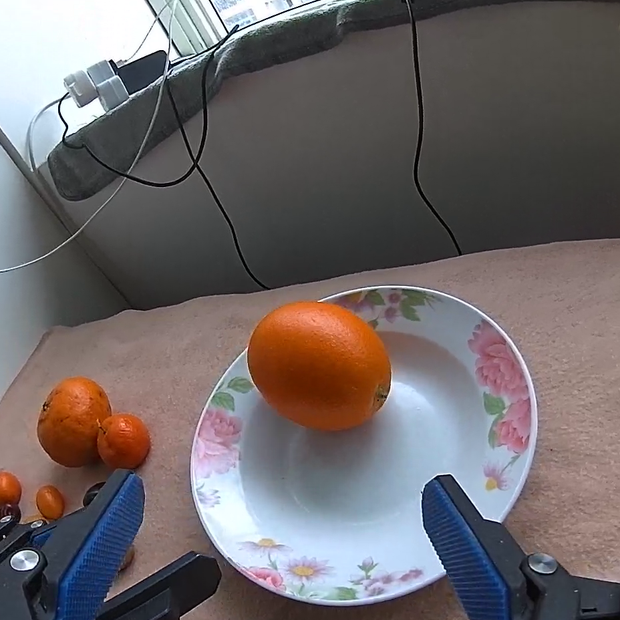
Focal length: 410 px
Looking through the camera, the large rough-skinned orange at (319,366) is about 7.5 inches away.
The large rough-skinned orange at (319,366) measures 2.8 inches across.
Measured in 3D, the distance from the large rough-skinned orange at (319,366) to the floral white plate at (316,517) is 3.0 inches.
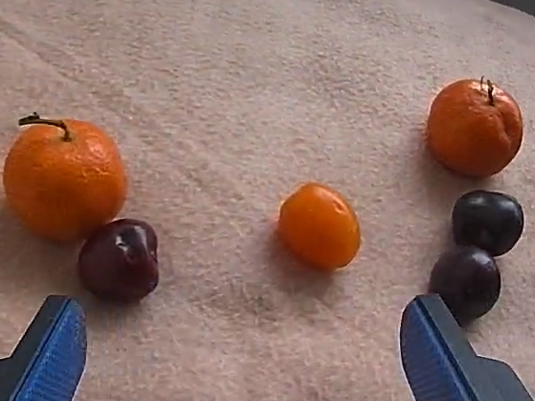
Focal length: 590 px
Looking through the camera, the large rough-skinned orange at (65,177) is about 6.1 inches away.
